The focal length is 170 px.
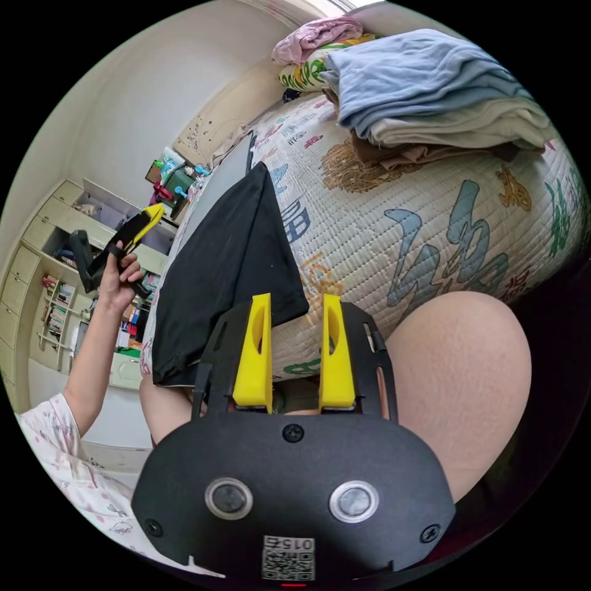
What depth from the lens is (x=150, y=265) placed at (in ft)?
7.737

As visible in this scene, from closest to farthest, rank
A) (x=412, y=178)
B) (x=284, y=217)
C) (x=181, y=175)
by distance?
(x=412, y=178) → (x=284, y=217) → (x=181, y=175)

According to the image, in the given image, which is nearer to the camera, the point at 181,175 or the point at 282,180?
the point at 282,180

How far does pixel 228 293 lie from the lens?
0.872ft

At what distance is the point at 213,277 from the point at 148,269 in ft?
10.004

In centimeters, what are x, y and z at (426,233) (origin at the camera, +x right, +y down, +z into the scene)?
(14.5, -7.4, 13.9)

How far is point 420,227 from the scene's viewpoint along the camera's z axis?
14.2 cm

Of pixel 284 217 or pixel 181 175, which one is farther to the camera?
pixel 181 175

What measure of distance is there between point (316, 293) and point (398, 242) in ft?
0.371

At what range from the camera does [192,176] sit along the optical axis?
1.778m

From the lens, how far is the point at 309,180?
269 millimetres

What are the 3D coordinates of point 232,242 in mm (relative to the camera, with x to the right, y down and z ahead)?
(-114, -119, 318)

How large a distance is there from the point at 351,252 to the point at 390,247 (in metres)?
0.045

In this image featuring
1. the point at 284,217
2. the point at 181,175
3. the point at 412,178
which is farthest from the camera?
the point at 181,175

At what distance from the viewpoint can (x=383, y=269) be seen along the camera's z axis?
170 millimetres

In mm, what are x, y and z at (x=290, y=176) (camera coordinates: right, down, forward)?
(1, -276, 320)

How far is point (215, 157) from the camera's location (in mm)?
1458

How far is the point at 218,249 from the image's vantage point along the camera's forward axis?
0.342 m

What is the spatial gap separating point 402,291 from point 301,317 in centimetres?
12.9

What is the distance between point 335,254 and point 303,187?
174 mm

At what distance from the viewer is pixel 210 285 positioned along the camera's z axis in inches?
12.13

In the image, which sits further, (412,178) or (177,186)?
(177,186)

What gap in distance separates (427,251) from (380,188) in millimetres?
100
